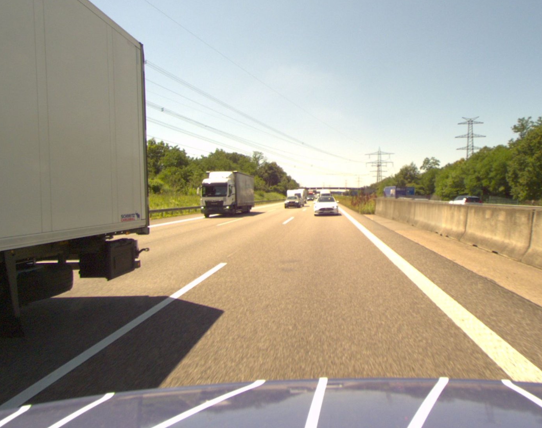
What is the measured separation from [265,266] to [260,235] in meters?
6.66

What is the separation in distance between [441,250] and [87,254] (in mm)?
8529

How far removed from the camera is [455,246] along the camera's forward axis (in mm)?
10173

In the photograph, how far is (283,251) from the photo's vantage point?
1056cm

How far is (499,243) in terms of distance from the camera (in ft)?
26.7

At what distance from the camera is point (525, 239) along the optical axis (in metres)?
7.07

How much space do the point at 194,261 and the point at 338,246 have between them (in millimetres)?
4335

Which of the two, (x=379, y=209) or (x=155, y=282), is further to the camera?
(x=379, y=209)

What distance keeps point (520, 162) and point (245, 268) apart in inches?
2398

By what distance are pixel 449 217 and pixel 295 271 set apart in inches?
279

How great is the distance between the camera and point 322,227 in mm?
17507

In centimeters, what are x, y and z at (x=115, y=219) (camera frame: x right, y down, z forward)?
(-208, 6, 529)

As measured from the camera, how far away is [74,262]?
6.38 meters

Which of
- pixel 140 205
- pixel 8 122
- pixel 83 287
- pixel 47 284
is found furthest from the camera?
pixel 140 205

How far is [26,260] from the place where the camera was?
383 cm

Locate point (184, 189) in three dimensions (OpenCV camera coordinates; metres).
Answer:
(-12.52, -3.76, 56.12)

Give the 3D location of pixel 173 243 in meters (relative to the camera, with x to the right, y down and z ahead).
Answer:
(-3.46, 1.07, 13.92)

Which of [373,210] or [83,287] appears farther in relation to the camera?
[373,210]

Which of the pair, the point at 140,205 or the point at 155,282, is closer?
the point at 140,205

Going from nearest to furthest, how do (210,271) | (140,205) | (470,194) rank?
(140,205)
(210,271)
(470,194)

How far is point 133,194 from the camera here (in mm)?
5760

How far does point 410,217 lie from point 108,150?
15.7 m

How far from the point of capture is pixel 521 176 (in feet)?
177
